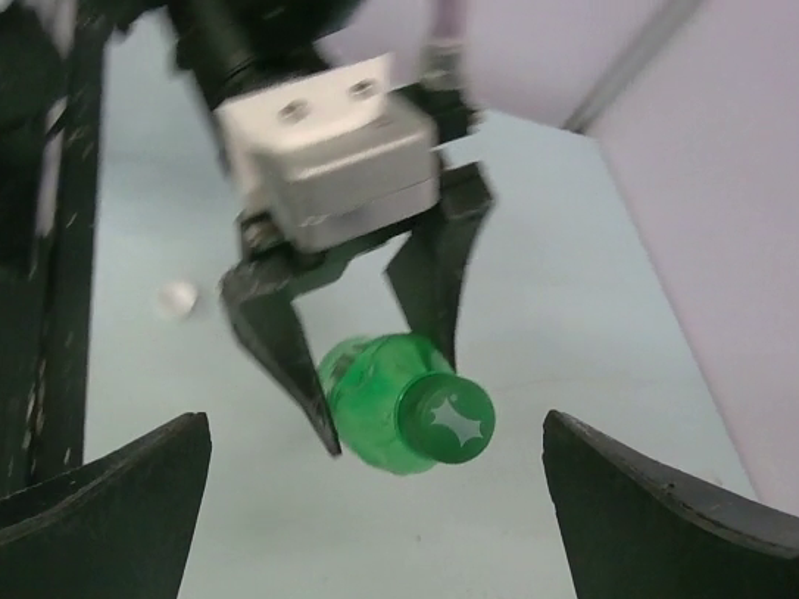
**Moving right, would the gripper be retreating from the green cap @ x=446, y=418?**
No

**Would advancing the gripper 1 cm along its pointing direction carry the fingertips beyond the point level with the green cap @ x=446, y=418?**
No

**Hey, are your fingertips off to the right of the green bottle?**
No

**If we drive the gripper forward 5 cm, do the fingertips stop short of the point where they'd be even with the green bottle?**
No

